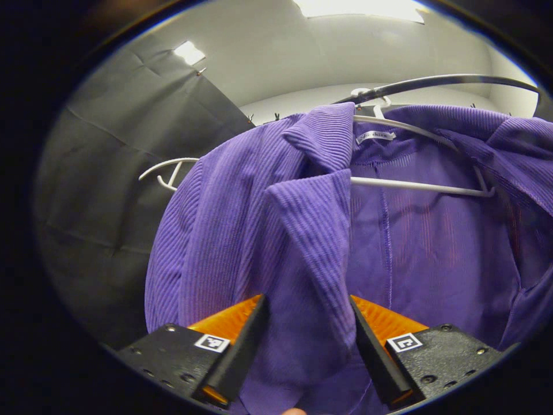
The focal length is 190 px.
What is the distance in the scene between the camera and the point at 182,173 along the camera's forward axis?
68.0cm

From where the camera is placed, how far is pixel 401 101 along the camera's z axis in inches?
53.85

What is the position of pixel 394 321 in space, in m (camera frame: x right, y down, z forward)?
(0.058, 0.069, 0.063)

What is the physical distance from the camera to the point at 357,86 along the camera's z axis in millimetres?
1595

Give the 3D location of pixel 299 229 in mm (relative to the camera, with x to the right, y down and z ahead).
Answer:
(10, 11, 80)

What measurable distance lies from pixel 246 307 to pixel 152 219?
0.614 metres

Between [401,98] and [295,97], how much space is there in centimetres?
130.9

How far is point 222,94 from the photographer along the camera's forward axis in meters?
0.871

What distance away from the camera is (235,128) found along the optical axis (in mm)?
994

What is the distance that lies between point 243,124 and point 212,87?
357mm

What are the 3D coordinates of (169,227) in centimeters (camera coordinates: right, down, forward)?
(-8.7, 1.8, 13.0)

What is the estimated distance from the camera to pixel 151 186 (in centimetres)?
55.2

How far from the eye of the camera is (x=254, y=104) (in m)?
2.203

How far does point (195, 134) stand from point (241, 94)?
1855 millimetres

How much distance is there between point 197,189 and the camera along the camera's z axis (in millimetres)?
139

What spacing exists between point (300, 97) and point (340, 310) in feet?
8.105

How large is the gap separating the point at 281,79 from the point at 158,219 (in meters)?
2.160

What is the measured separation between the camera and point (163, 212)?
0.585m
